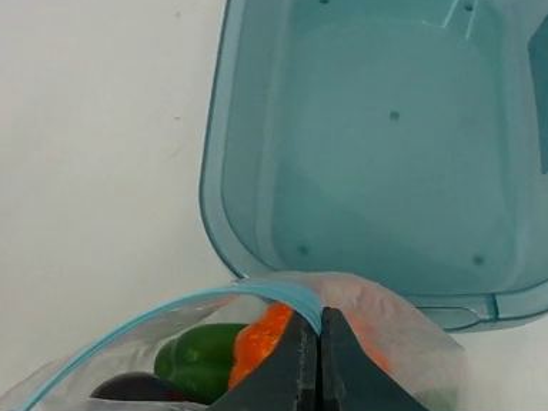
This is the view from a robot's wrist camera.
Quick one: depth of pixel <276, 360> (m)? No need to be exact.
0.10m

At what distance from the camera does pixel <286, 220> appear (m)? No need to be exact.
0.42m

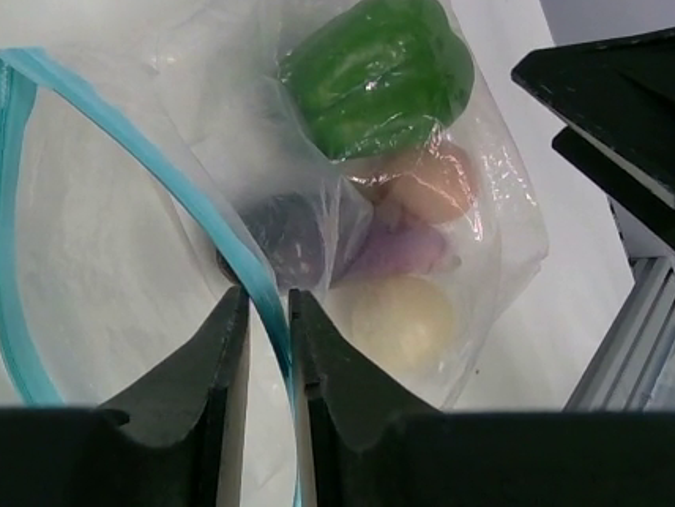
Quick one: depth of pixel <406, 225> (m)? No need to be exact.
0.31m

At what distance from the camera does pixel <461, 477> appear (m)? No need to be exact.
0.03m

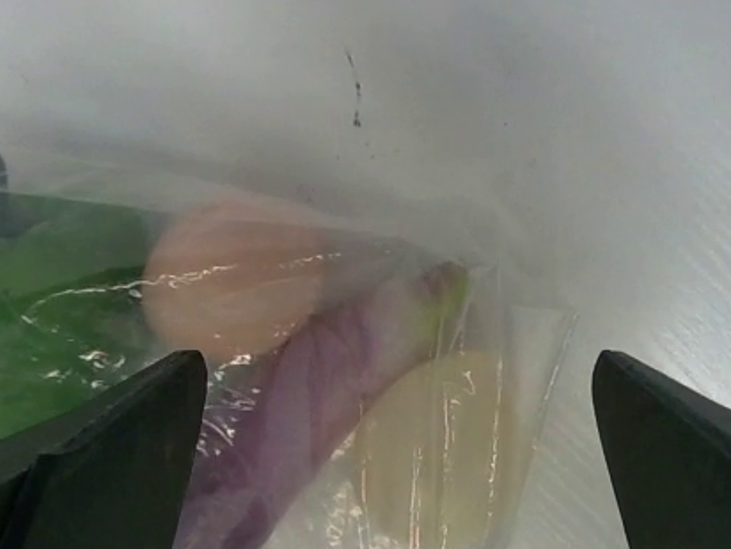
Quick one: depth of pixel <660, 342> (m)? No need to be exact.
0.20m

At what distance from the camera does pixel <623, 0> appear (m)? No need to be exact.
0.20m

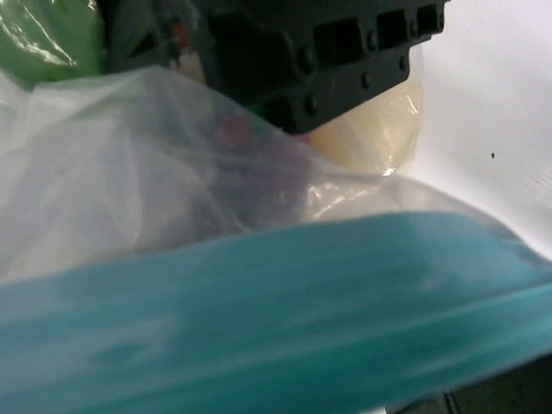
Quick one: depth of pixel <441, 190> (m)? No need to be exact.
0.19m

At what distance from the camera does pixel <529, 28> appear (m)? No need to be exact.
0.21m

